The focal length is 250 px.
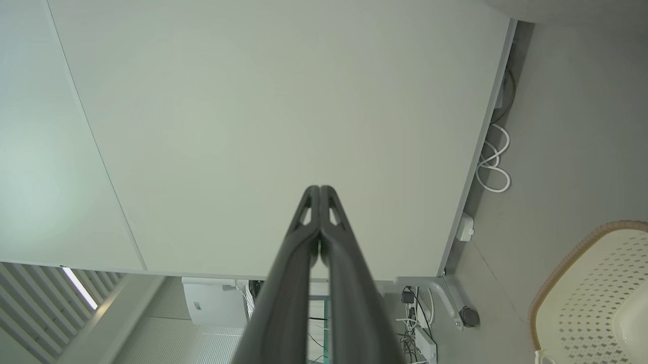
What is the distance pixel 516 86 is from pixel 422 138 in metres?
0.283

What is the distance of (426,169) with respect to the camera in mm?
755

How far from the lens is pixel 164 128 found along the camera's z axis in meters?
0.711

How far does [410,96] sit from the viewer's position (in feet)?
2.154

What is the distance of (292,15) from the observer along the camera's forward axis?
1.888 ft

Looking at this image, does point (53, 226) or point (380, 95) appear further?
point (53, 226)

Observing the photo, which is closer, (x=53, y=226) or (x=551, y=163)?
(x=551, y=163)

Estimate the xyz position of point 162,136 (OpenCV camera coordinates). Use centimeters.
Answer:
(-47.5, -13.2, 72.4)

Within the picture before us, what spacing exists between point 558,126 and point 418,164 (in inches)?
12.90

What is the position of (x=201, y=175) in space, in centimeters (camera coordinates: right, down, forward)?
(-38.6, -1.6, 78.4)

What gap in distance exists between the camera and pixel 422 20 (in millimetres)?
575

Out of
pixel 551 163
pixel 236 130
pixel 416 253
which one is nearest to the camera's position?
pixel 551 163

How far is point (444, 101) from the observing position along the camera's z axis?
66.0cm

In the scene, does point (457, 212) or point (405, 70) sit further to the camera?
point (457, 212)

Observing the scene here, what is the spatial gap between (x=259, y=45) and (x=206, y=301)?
1.402 metres

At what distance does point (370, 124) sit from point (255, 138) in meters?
0.333

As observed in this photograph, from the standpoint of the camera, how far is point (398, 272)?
96.8 cm

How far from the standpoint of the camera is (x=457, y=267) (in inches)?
38.04

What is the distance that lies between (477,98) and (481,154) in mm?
229

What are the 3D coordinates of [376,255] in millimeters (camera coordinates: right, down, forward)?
(201, 282, 928)

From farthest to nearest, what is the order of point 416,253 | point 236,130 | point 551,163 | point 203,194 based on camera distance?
point 416,253
point 203,194
point 236,130
point 551,163

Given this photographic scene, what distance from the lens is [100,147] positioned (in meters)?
0.744

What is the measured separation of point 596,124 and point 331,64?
1.854 ft
